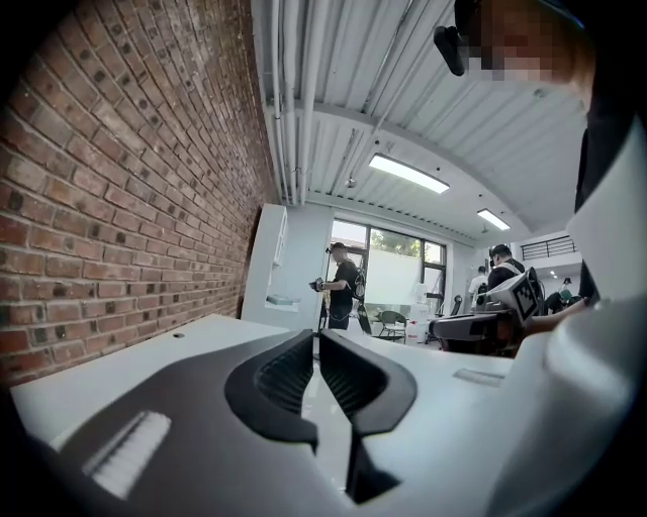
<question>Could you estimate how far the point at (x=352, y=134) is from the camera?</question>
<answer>It's about 1643 millimeters away.</answer>
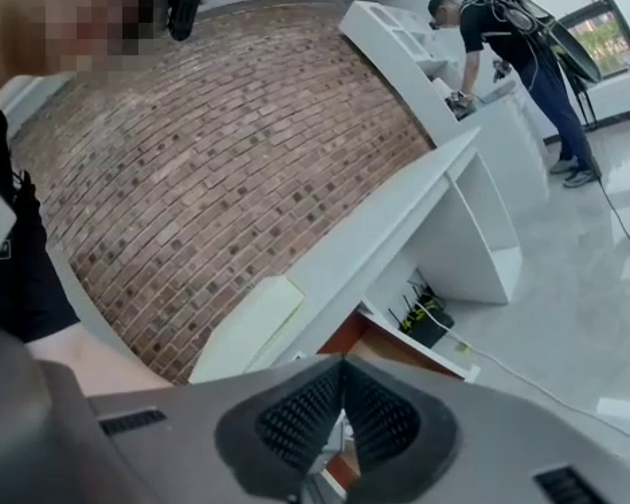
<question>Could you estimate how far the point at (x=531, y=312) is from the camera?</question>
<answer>It's about 551 millimeters away.</answer>
